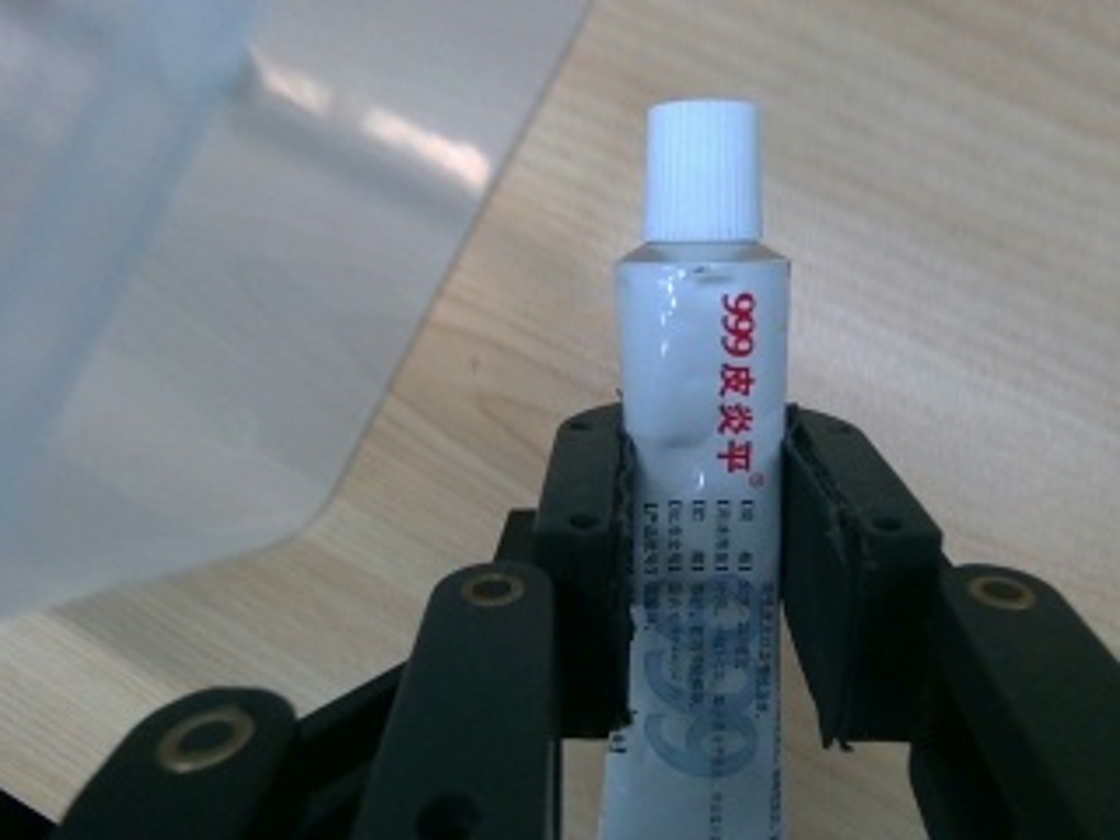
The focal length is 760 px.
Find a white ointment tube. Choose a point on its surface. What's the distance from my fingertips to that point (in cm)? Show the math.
Where the fingertips would meet: pixel (699, 463), depth ≈ 11.2 cm
White ointment tube: pixel (701, 456), depth ≈ 9.2 cm
Ahead = object depth - fingertip depth = 9.2 - 11.2 = -2.0 cm
Right of the fingertips ≈ -0.1 cm
Down from the fingertips ≈ -0.2 cm
Straight-line distance = √(ahead² + right² + down²) = √((-2.0)² + (-0.1)² + (-0.2)²) = 2.0 cm
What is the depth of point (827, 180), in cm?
16.6
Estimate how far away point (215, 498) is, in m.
0.179
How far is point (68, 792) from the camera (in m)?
0.181
